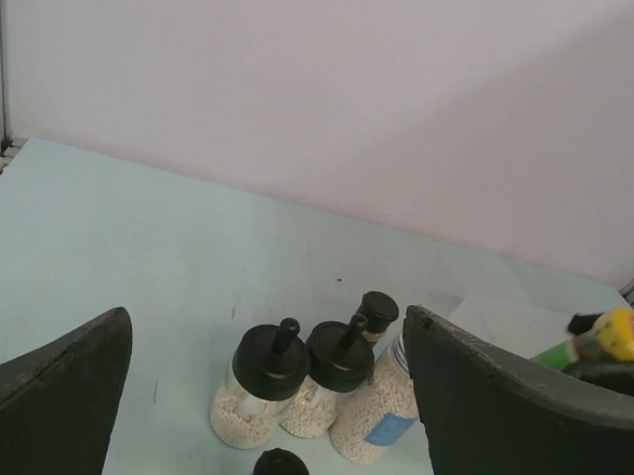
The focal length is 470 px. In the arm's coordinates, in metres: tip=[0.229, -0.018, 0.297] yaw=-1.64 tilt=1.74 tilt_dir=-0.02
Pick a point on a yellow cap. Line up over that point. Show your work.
Yellow cap: at (631, 334)
Spot straight below the gripper: below the image
Gap right in the image ≈ 0.202 m
Gap up in the image ≈ 0.054 m
Image right, in the arm's axes = (cos(yaw), sin(yaw)) = (cos(-1.64), sin(-1.64)) = (-0.069, -0.998)
Image up, in the arm's axes = (-sin(yaw), cos(yaw)) = (0.998, -0.069)
Move = gap right × image right + gap up × image up = 0.202 × (-0.069, -0.998) + 0.054 × (0.998, -0.069) = (0.040, -0.205) m
New position = tip + move = (0.229, -0.018) + (0.040, -0.205) = (0.269, -0.223) m
Distance to move = √(0.040² + (-0.205)²) = 0.209 m
Lined up already (within 0.02 m)? 0.209 ≥ 0.02, so no
